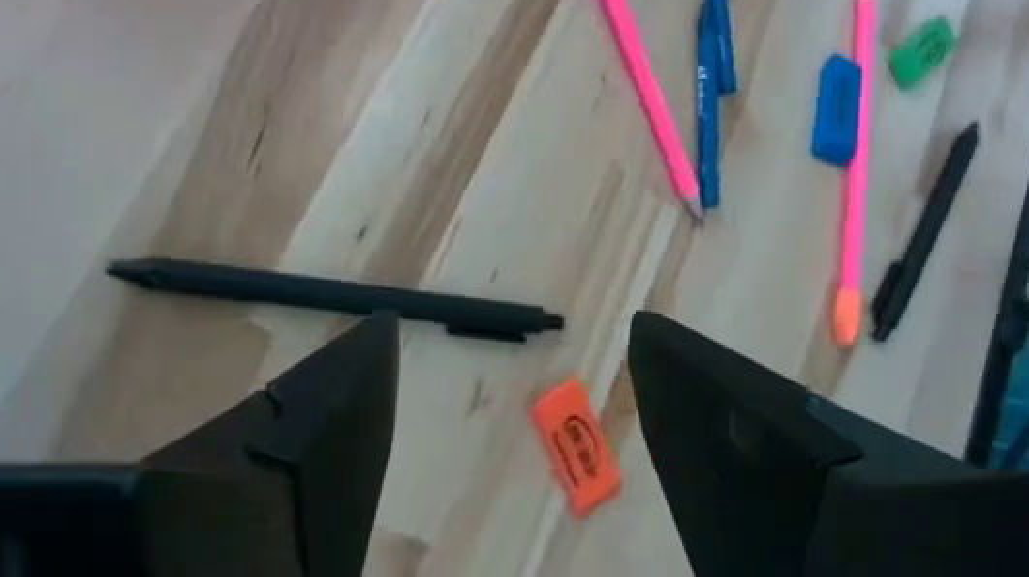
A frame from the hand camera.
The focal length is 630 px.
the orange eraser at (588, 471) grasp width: 2.1 centimeters
